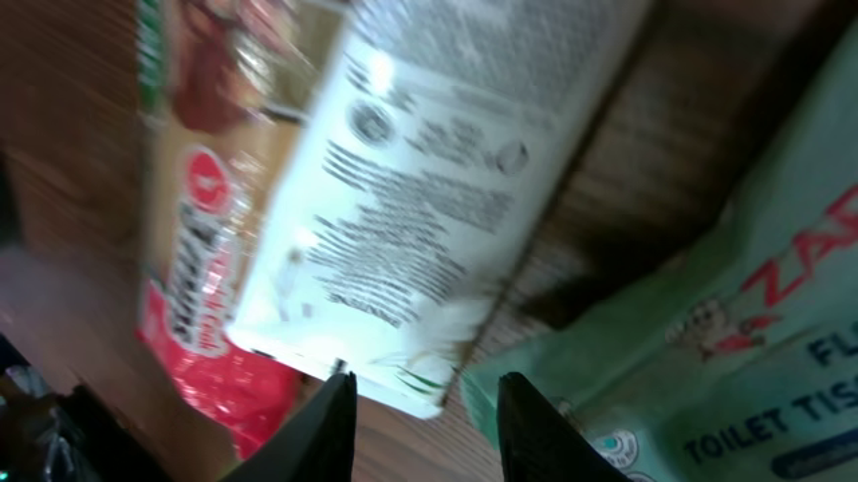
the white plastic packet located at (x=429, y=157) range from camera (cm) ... 8.0
